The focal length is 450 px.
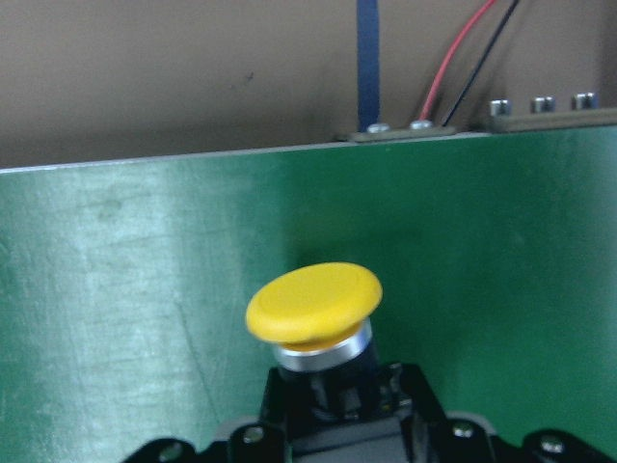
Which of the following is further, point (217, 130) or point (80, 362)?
point (217, 130)

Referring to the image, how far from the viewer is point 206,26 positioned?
20.6 centimetres

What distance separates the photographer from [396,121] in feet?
0.703

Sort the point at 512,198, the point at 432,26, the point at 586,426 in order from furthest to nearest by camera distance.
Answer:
the point at 432,26, the point at 586,426, the point at 512,198

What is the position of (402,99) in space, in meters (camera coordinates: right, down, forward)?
(0.043, -0.062, 0.212)

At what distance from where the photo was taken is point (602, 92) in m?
0.210

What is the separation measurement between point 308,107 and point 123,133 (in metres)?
0.090

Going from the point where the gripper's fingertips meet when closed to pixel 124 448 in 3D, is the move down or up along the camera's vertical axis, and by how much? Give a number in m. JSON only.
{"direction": "down", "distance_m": 0.027}

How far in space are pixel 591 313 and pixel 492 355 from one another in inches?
1.53

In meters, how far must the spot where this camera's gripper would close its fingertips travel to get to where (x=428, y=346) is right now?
0.036

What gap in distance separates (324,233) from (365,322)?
0.036 m

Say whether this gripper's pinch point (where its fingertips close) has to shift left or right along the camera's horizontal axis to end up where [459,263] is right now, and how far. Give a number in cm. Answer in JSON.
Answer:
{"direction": "right", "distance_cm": 4.1}

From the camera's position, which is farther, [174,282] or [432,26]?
[432,26]

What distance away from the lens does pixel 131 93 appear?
213mm

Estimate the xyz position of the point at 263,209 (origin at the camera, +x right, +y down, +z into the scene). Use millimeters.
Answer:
(-16, -7, 154)

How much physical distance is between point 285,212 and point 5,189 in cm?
9.7

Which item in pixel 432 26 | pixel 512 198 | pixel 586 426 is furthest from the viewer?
pixel 432 26

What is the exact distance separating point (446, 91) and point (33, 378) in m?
0.213

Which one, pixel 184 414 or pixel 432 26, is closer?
pixel 184 414

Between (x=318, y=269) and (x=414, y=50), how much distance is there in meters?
0.124

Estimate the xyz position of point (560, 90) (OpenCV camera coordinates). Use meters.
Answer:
(0.118, -0.067, 0.210)

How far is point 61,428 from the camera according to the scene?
17.4cm

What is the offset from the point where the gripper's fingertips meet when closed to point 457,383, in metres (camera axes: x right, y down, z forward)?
(0.044, 0.000, 0.009)

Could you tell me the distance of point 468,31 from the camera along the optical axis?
0.205 meters

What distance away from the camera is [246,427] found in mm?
113

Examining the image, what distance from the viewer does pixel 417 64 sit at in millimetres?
209

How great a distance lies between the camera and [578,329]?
16.5cm
